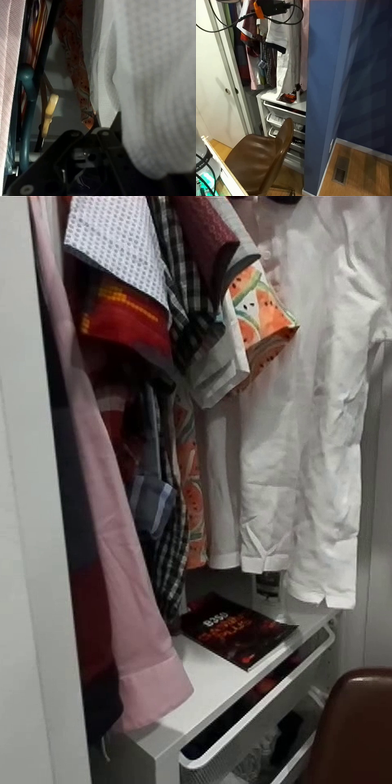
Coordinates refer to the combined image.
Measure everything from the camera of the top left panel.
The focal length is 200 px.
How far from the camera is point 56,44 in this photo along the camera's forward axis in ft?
2.401

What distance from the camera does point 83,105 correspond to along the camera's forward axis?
0.693m

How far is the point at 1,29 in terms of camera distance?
0.594ft

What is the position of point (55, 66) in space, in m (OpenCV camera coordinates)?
(-0.159, -0.119, 0.749)

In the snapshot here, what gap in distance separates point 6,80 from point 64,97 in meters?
0.574

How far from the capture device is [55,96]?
0.959 ft

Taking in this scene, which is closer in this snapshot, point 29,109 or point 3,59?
point 3,59

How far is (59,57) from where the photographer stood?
0.744m

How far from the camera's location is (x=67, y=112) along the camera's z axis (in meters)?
0.791

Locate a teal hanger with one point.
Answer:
(25, 136)

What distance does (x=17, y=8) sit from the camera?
0.186m

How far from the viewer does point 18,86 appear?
12.86 inches

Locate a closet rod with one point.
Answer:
(34, 156)

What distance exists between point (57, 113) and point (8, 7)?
0.621m

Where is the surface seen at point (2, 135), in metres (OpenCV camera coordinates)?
(-0.105, 0.041, 0.216)

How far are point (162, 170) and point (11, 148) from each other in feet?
1.066

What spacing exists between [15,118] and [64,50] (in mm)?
459
